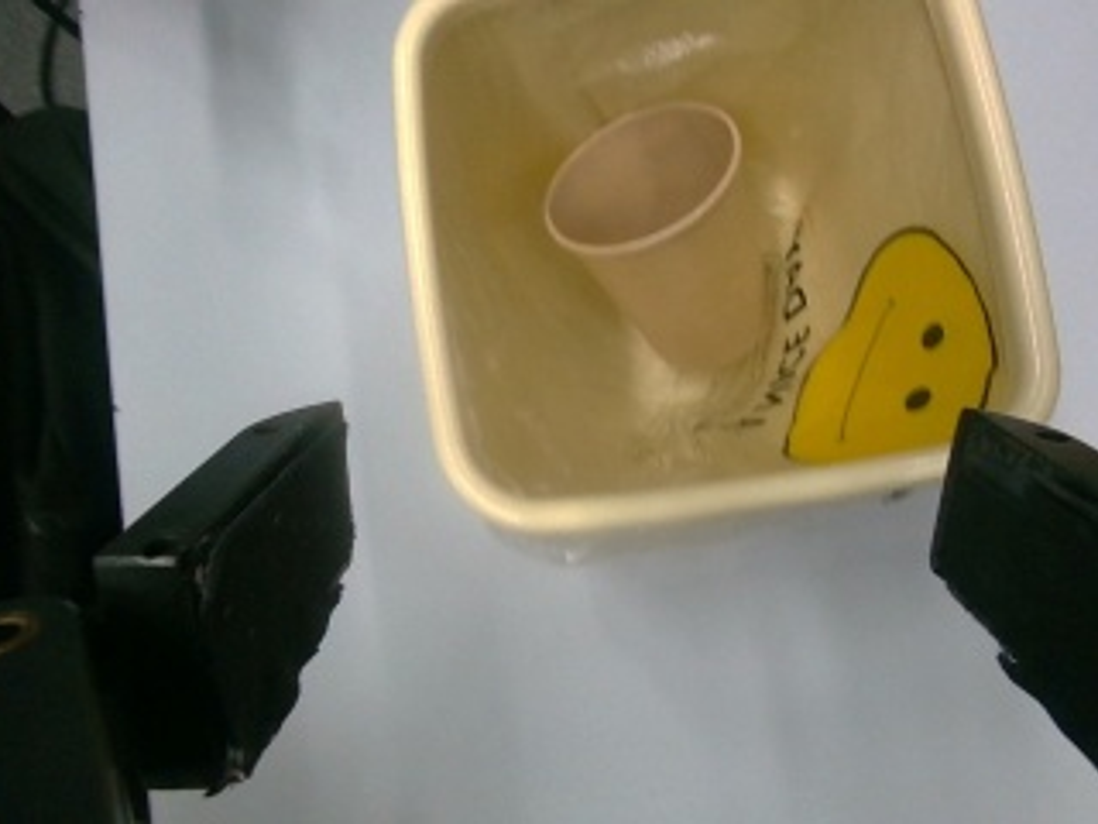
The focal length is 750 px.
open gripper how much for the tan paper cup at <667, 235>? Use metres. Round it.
0.06 metres

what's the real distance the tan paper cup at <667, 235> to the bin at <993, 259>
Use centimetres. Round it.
9 centimetres

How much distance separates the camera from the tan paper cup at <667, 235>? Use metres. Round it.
0.23 metres

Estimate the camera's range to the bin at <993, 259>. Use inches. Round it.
8 inches

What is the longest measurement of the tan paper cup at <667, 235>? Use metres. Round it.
0.09 metres

